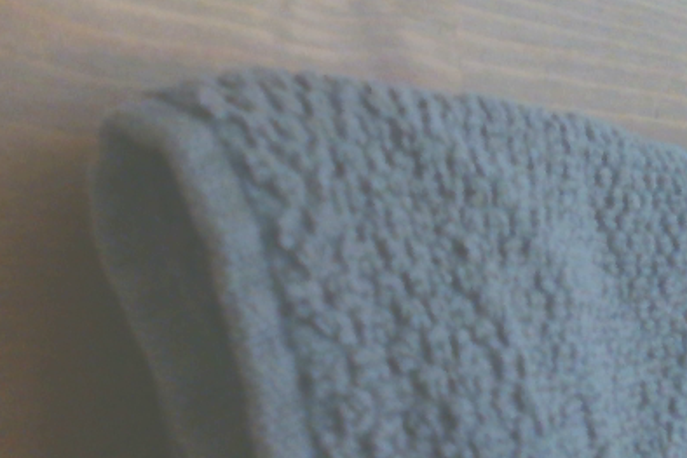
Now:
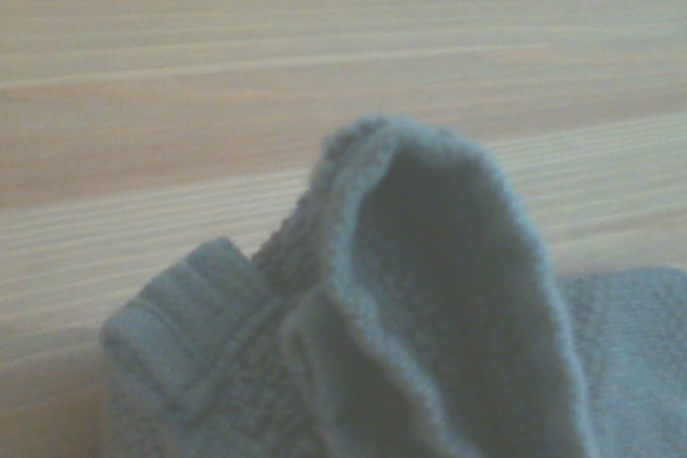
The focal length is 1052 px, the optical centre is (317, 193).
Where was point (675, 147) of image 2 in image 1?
out of view
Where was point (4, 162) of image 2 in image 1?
out of view
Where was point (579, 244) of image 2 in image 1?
out of view
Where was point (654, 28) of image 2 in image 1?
out of view
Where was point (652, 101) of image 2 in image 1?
out of view
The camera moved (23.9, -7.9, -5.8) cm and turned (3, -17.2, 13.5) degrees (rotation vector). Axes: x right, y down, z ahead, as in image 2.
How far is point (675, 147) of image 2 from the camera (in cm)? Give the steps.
In image 1: out of view, so can't triangulate
Depth by eye ~ 43.0 cm
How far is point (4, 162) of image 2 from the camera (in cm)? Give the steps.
In image 1: out of view, so can't triangulate
Depth by eye ~ 30.0 cm
